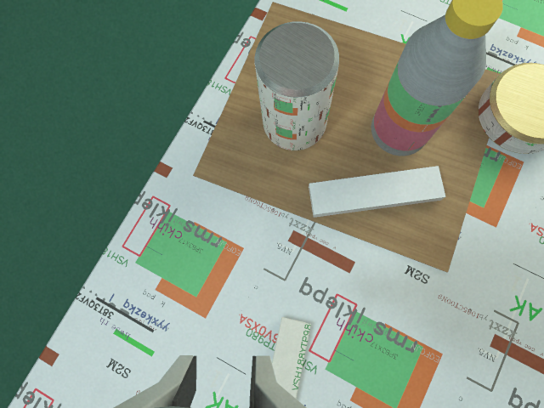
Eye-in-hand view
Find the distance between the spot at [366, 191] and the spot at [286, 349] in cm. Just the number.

17

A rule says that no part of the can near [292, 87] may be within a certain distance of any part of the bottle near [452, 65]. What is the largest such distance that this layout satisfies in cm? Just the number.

5

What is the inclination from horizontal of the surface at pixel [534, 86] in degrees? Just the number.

0

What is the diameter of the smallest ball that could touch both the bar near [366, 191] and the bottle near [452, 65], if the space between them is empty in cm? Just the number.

2

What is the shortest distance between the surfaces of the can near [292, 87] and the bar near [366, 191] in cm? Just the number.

4

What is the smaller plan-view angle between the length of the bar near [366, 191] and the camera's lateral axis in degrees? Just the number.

7

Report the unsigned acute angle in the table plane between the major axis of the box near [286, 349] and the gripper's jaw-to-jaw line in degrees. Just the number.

77

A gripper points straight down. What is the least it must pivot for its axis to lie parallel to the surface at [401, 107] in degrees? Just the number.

0

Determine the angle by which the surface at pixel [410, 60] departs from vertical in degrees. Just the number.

24

